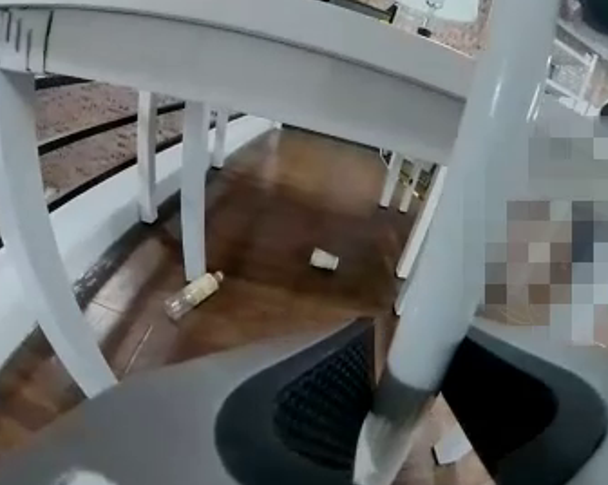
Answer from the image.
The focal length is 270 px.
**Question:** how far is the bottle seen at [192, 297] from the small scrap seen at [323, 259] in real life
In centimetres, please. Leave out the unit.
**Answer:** 50.1

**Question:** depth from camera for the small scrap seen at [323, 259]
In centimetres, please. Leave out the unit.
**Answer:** 114.9

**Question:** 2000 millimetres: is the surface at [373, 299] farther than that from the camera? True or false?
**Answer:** false

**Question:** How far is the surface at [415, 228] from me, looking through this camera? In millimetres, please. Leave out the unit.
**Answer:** 1053

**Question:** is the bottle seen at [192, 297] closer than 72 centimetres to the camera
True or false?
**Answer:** false

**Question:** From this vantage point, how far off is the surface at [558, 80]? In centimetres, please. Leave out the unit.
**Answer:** 205.4

